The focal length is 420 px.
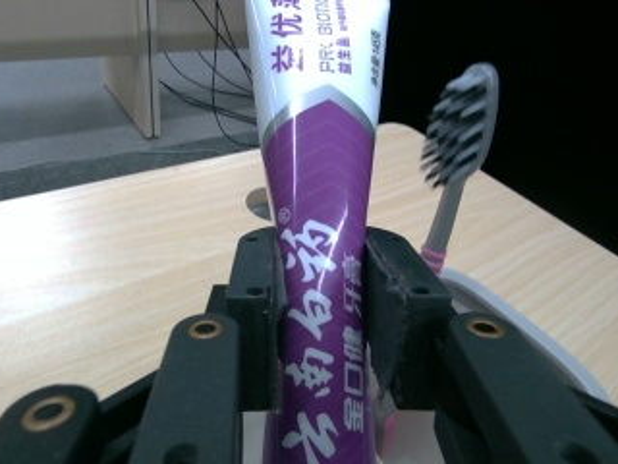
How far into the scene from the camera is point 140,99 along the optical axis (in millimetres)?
1501

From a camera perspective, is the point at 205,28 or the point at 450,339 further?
the point at 205,28

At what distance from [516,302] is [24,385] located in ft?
1.059

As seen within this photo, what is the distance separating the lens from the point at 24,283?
0.248 m

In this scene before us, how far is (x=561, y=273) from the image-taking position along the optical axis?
14.09 inches

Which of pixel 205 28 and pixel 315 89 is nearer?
pixel 315 89

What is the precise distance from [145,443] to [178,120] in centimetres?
179.7

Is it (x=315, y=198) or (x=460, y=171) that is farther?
(x=460, y=171)

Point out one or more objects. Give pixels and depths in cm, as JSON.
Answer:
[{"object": "tube", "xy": [321, 174], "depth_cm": 9.5}, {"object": "pink-handled toothbrush", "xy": [458, 126], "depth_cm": 11.2}]

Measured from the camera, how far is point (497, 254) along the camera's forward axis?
0.363 m

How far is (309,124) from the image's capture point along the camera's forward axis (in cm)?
9.8

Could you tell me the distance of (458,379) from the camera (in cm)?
6.5

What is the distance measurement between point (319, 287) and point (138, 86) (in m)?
1.625

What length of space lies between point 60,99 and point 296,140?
192.6cm

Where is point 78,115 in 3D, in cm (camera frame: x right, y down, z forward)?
(-90.7, -46.0, 159.0)

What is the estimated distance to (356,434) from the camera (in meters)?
0.079

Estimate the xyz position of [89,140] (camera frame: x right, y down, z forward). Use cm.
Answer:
(-79.7, -33.4, 147.7)

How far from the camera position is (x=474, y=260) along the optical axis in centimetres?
35.1
